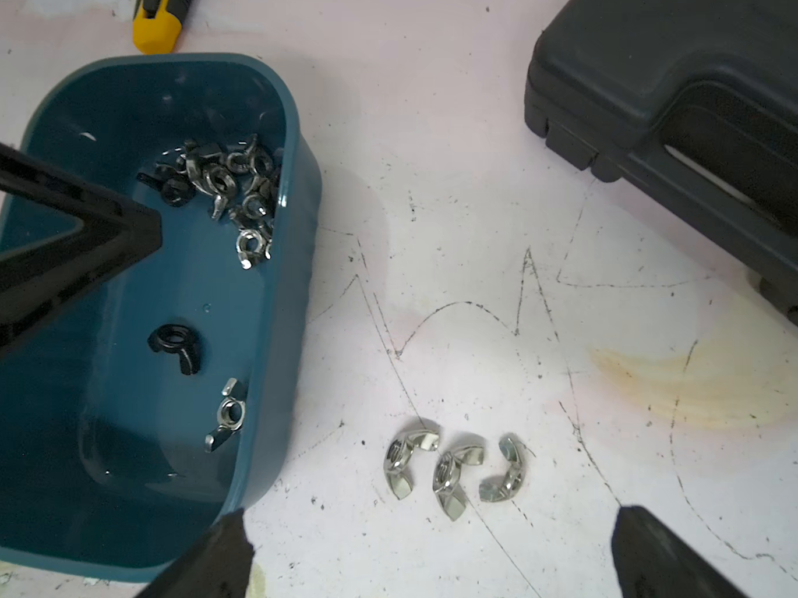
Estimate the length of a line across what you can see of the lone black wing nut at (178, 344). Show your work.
Actual size ≈ 3.2 cm
Opposite edges: (157, 328), (200, 361)
Apparent size = √((200 - 157)² + (361 - 328)²) = 54 px
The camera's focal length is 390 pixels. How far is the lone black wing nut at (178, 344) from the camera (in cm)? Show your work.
Depth = focal length · actual size / apparent size = 390 · 3.2 / 54 = 23.1 cm
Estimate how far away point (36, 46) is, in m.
0.32
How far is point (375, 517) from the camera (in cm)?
22.2
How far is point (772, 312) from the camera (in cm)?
21.5
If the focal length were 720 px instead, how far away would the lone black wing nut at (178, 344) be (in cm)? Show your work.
Depth = focal length · actual size / apparent size = 720 · 3.2 / 54 = 42.7 cm
